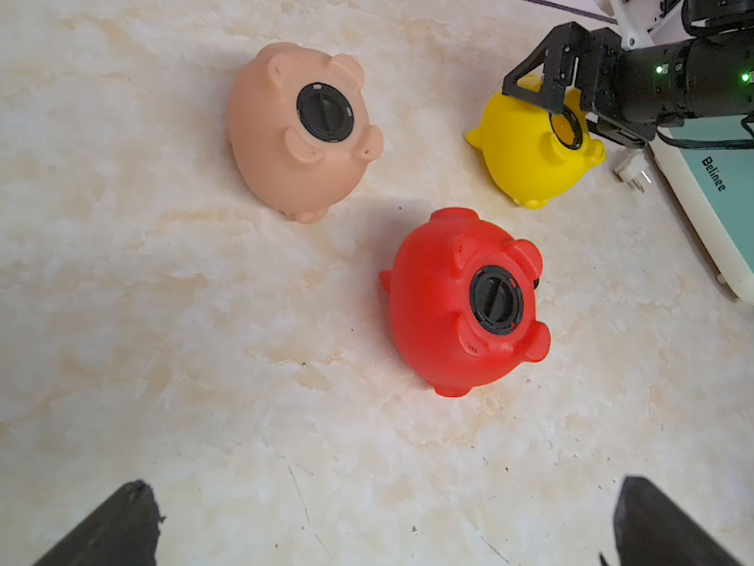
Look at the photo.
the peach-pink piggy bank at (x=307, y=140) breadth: 115 mm
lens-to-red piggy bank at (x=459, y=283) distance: 327 mm
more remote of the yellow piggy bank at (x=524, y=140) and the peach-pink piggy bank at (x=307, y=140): the yellow piggy bank
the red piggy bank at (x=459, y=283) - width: 113 mm
